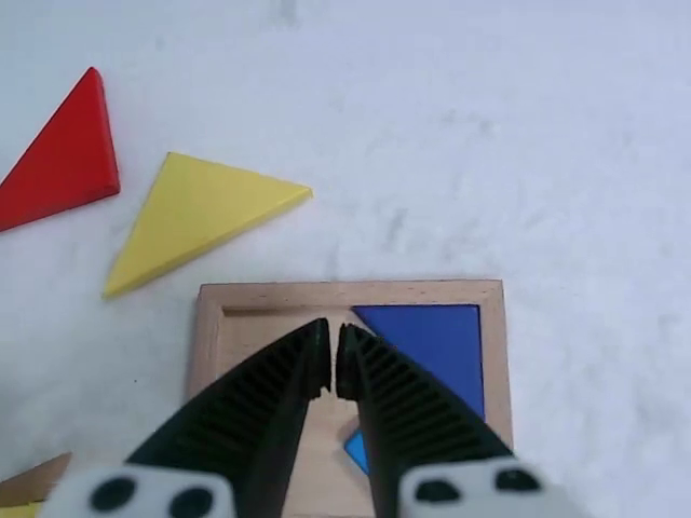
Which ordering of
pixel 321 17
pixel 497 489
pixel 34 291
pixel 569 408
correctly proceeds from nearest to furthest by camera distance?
1. pixel 497 489
2. pixel 569 408
3. pixel 34 291
4. pixel 321 17

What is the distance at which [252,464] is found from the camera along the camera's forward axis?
80mm

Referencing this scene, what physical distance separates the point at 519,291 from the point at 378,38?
135 mm

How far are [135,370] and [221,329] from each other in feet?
0.127

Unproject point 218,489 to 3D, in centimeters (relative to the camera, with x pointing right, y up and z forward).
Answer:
(-2.0, -3.4, 7.2)

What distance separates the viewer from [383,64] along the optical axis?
0.742ft

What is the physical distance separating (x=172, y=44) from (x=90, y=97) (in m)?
0.047

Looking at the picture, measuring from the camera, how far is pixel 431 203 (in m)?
0.205

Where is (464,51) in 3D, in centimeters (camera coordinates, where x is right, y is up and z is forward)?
(4.9, 9.6, 22.4)

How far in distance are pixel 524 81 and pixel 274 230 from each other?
0.421 ft

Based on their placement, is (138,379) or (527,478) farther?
(138,379)

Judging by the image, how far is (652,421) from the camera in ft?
0.570

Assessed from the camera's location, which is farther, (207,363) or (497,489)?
(207,363)

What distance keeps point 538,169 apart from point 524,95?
36 millimetres

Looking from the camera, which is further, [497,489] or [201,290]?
[201,290]

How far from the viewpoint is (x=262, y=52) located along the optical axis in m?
0.234

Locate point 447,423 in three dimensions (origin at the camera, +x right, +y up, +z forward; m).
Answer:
(0.017, -0.030, 0.090)

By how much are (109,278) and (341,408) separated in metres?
0.106

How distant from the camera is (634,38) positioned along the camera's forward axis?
0.218 meters

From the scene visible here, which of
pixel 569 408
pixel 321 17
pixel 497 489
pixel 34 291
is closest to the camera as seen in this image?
pixel 497 489

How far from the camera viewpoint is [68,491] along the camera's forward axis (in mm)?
71

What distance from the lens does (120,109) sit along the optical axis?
0.757ft

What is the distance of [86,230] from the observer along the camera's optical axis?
0.701 feet
